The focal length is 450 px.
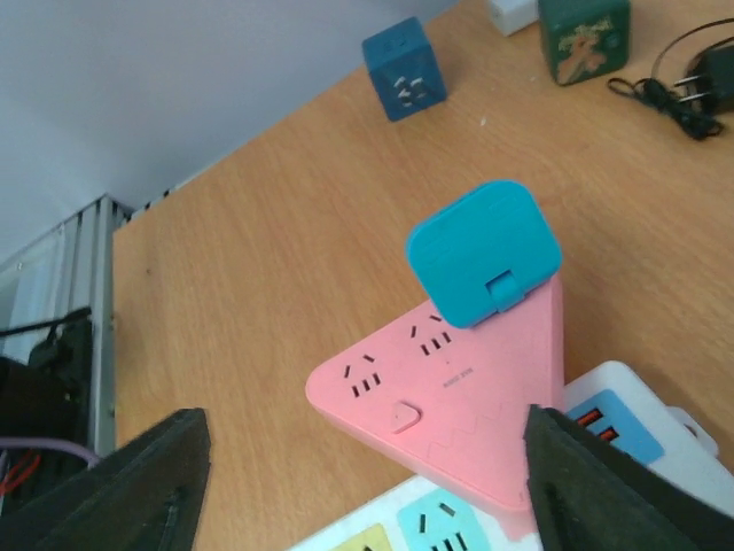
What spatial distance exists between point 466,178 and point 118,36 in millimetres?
409

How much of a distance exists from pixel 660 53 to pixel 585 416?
1.005 ft

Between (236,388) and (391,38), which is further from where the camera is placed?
(391,38)

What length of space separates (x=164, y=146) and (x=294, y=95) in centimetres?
17.9

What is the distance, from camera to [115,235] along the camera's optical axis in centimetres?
53.5

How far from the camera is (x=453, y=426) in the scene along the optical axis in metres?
0.199

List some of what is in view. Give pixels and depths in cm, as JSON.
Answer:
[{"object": "pink triangular adapter", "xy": [459, 385], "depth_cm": 20.9}, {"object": "teal plug", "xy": [484, 250], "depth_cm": 20.9}]

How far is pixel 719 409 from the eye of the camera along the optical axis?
8.34 inches

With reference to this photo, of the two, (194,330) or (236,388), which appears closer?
(236,388)

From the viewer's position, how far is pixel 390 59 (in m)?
0.389

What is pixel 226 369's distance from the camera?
34.9 cm

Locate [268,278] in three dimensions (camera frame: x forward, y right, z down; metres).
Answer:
(0.386, -0.081, 0.005)

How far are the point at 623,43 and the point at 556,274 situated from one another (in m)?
0.229

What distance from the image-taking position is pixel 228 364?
351 mm

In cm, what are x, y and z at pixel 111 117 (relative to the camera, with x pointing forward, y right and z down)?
(53.4, -30.1, -18.5)

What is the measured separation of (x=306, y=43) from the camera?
551 mm

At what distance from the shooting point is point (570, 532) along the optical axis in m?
0.078

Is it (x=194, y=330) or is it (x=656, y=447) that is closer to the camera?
(x=656, y=447)
